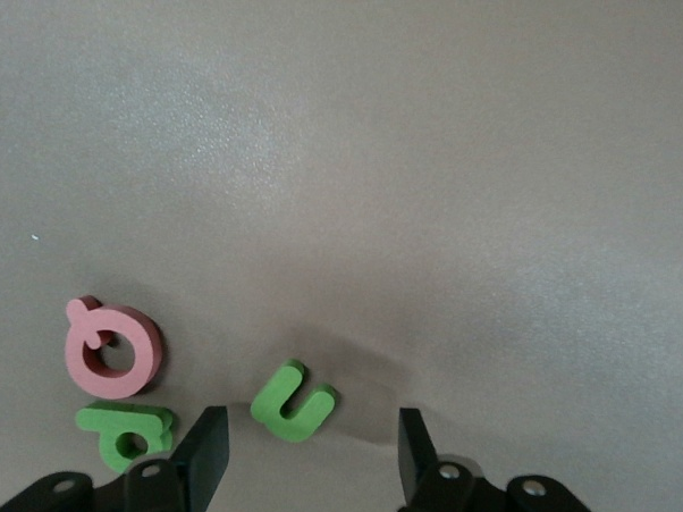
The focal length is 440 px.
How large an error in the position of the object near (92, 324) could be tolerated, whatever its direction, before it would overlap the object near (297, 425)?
3.5 cm
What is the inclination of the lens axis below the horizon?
85 degrees
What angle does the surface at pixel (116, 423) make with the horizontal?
3 degrees
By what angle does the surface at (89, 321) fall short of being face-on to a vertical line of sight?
1 degree
